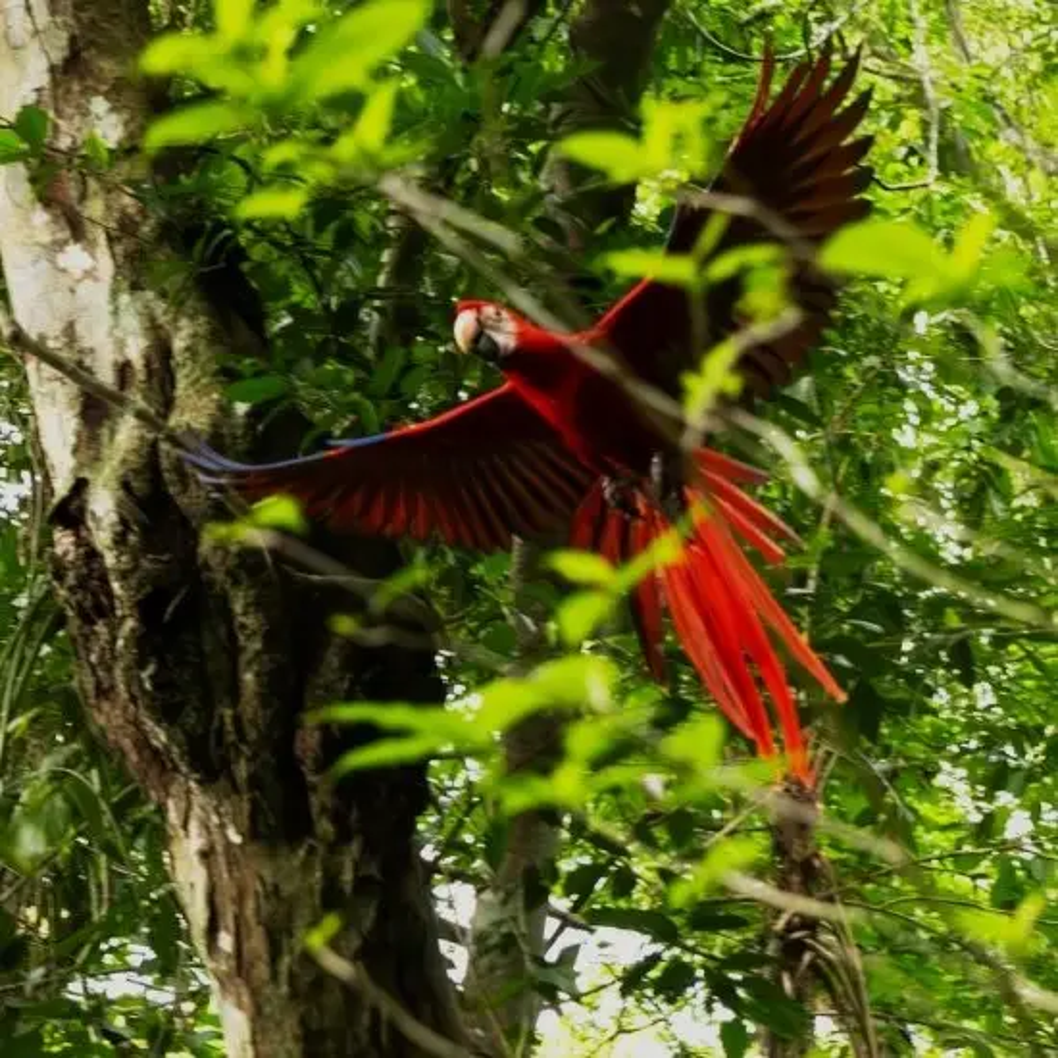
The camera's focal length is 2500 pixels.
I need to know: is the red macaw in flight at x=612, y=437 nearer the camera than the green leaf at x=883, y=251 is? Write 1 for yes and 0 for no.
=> 0
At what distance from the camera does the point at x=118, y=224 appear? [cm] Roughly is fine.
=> 378 cm
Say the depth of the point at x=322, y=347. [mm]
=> 3765 mm
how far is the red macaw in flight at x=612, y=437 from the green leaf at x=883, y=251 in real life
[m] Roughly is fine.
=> 1.50 m
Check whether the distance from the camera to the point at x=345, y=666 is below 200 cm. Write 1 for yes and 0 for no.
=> 0
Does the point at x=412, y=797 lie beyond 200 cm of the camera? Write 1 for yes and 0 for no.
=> 1
